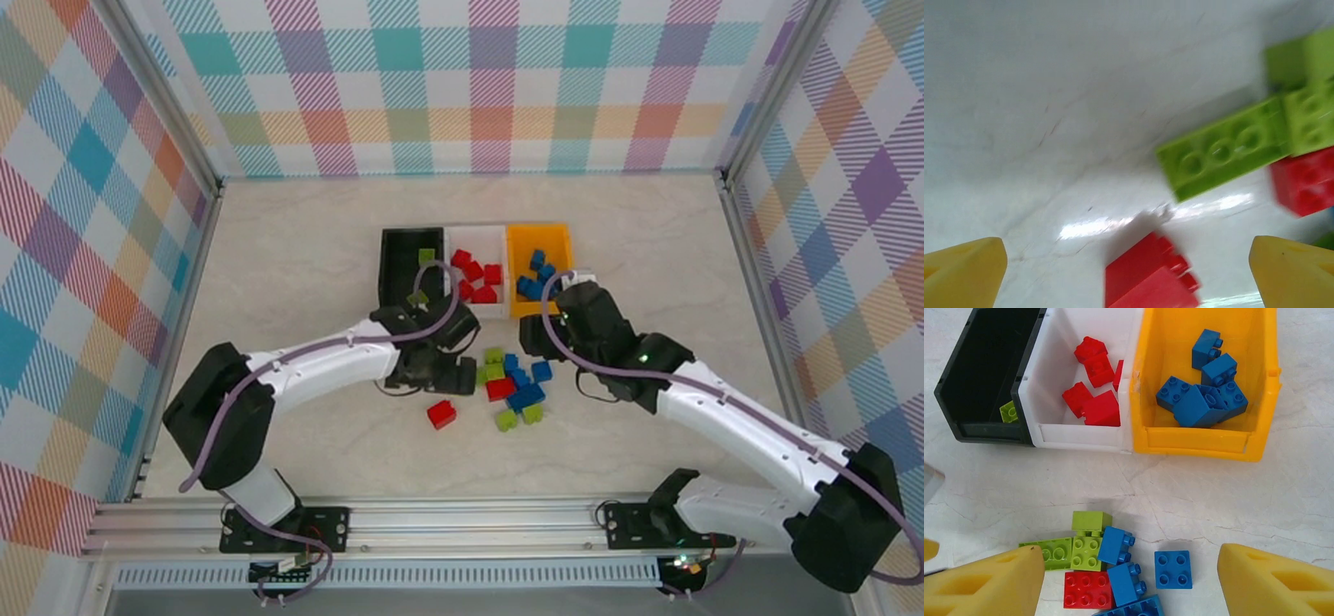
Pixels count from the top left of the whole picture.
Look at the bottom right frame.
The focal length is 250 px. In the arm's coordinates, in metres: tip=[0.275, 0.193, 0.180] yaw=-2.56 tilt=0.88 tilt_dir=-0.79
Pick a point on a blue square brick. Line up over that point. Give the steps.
Blue square brick: at (1172, 569)
Where the gripper would land: (1167, 563)
Error right in the image ≈ 0.004 m
Error up in the image ≈ -0.004 m
Image right, in the arm's axes = (cos(yaw), sin(yaw)) = (cos(-2.56), sin(-2.56)) = (-0.836, -0.549)
Image up, in the arm's axes = (-sin(yaw), cos(yaw)) = (0.549, -0.836)
Move = error right × image right + error up × image up = 0.004 × (-0.836, -0.549) + (-0.004) × (0.549, -0.836) = (-0.006, 0.001) m
Goal = tip + move = (0.275, 0.193) + (-0.006, 0.001) = (0.269, 0.194) m
Length of the move = √((-0.006)² + 0.001²) = 0.006 m
Already lined up (within 0.02 m)? 0.006 < 0.02, so yes
